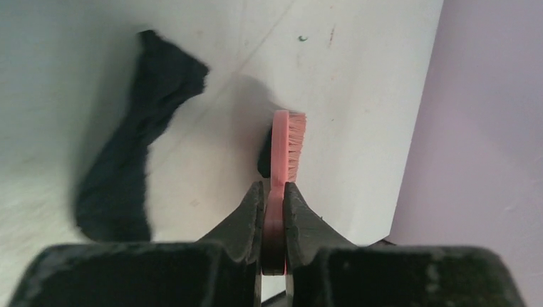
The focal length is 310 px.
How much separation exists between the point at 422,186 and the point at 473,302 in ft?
1.958

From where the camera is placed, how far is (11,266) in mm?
142

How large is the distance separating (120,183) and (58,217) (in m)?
0.031

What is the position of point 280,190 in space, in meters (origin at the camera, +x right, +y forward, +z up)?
(0.004, 0.129, -0.016)

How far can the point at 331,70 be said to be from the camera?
30.2 centimetres

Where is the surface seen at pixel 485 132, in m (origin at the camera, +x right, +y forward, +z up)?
(0.359, 0.499, 0.035)

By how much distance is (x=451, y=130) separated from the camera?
532 mm

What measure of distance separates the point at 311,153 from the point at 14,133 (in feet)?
0.757

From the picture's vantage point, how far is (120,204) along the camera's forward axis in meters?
0.167

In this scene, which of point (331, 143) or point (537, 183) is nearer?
point (331, 143)

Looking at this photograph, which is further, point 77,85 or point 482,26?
point 482,26

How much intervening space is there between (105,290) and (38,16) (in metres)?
0.144

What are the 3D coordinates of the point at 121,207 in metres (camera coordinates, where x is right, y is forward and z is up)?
(-0.081, 0.167, -0.029)

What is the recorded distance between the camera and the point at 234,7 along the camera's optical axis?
200 millimetres

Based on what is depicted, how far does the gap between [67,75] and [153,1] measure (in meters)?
0.058

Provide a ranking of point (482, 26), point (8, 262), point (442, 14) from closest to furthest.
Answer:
point (8, 262), point (482, 26), point (442, 14)

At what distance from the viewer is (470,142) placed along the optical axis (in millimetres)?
513

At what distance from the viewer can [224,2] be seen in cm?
19.4

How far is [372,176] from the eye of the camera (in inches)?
17.38

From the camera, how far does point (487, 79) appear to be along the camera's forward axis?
49.5cm

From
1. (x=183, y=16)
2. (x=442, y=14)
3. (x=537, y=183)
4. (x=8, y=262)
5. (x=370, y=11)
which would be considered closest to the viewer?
(x=8, y=262)

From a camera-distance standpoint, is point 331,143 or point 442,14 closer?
point 331,143

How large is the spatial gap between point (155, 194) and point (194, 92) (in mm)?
67
